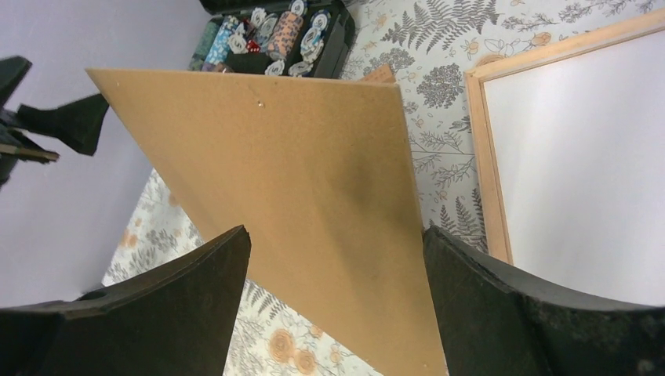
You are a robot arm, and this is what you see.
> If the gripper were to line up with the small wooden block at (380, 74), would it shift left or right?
Right
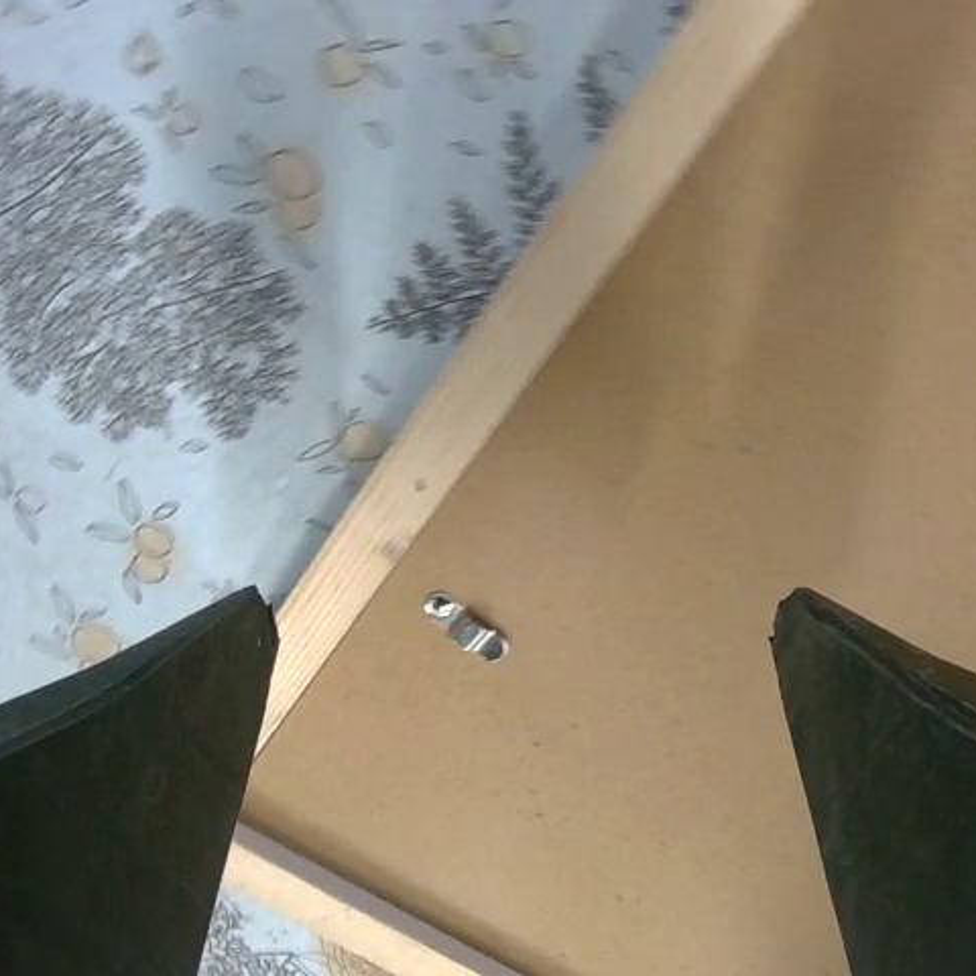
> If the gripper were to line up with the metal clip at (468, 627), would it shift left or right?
Left
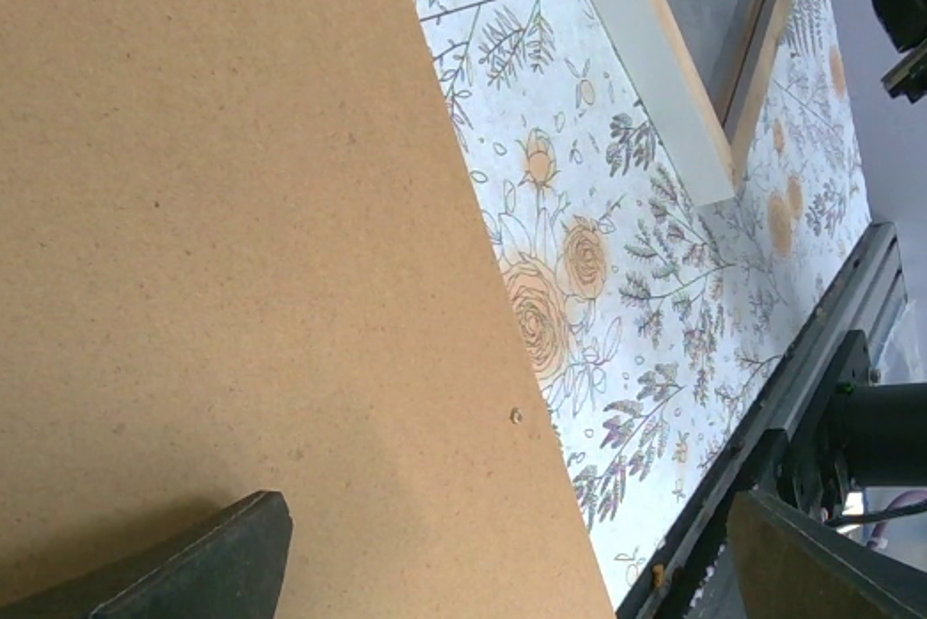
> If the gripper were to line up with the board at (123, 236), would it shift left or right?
Left
